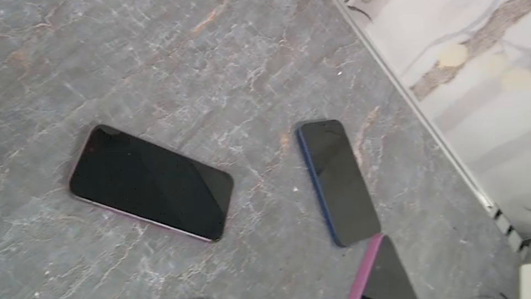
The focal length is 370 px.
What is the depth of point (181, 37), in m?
0.443
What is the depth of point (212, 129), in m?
0.411
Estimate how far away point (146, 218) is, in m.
0.335
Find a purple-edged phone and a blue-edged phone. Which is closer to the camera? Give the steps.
Purple-edged phone: pixel (381, 283), depth ≈ 23.3 cm
Blue-edged phone: pixel (352, 220), depth ≈ 43.7 cm
Comparison: 23.3 < 43.7
Closer to the camera: purple-edged phone
